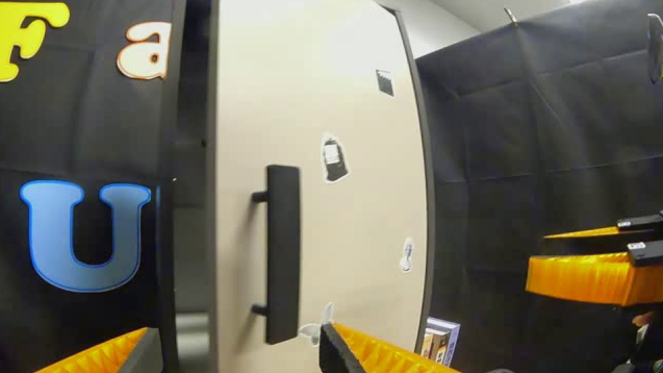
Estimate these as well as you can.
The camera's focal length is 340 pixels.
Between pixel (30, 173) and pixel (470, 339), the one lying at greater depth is pixel (470, 339).
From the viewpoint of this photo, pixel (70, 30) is 59.6 centimeters away.
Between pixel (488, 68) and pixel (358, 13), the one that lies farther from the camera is pixel (488, 68).
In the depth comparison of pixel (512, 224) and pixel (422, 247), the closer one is pixel (422, 247).
